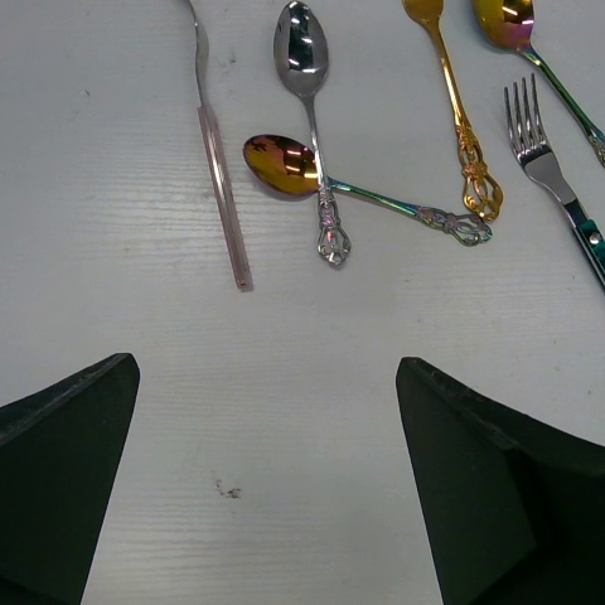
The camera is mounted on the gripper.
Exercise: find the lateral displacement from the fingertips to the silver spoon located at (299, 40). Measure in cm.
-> 1.3 cm to the right.
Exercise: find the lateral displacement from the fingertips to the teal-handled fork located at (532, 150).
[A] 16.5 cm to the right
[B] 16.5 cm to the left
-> A
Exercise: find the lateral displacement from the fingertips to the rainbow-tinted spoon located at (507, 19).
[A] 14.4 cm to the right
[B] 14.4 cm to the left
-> A
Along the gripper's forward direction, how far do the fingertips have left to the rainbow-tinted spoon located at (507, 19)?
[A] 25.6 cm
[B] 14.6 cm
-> A
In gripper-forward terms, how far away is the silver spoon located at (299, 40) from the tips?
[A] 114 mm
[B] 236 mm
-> B
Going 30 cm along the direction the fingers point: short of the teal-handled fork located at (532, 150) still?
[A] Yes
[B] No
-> B
